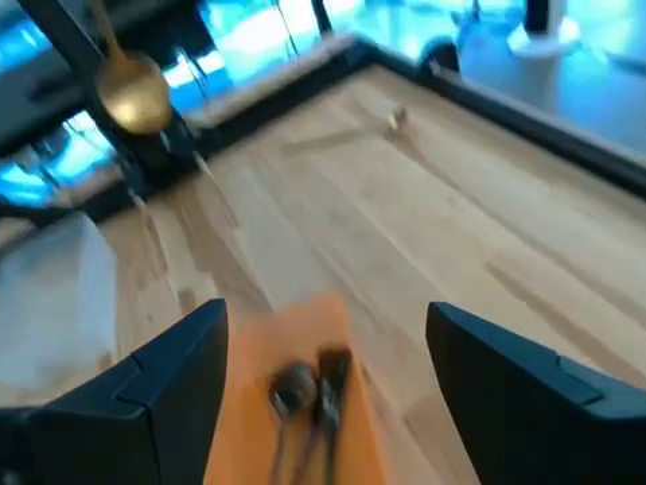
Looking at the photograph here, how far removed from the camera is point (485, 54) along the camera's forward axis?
7.159 feet

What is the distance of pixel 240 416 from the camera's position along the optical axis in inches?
14.28

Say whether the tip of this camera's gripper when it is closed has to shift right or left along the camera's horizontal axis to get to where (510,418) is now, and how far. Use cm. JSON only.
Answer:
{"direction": "right", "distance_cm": 2.8}

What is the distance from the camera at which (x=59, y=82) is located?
926mm

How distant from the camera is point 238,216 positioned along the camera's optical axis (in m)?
0.540

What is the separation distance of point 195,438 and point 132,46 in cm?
102.9

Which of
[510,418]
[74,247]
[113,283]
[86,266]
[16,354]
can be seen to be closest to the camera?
[510,418]

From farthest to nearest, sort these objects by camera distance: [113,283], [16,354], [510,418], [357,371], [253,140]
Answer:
1. [253,140]
2. [113,283]
3. [16,354]
4. [357,371]
5. [510,418]

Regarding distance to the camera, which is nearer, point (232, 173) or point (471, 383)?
point (471, 383)

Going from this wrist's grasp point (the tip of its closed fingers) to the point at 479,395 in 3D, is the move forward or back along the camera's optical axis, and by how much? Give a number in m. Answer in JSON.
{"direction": "back", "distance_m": 0.026}

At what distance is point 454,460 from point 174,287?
1.104ft

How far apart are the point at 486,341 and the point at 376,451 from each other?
26.7cm

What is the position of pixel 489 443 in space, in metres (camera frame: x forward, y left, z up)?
(0.082, -0.031, -0.037)

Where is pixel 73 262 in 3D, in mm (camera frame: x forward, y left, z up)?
(569, 339, -26)

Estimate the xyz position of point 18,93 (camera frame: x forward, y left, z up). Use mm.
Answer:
(1002, 740, 361)

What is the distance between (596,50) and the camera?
1933mm

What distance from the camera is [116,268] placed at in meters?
0.545

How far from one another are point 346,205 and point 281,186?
103 mm

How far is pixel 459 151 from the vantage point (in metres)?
0.498

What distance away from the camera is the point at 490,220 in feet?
1.384

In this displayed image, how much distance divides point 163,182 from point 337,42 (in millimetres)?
382

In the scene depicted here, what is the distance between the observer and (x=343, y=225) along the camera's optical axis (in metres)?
0.475

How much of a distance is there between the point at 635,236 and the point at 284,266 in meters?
0.312

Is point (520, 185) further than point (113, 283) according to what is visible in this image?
No

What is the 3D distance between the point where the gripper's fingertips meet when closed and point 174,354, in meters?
0.048

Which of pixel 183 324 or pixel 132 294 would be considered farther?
pixel 132 294

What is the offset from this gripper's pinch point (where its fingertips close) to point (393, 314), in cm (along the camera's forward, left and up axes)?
(27.6, -5.7, -4.5)
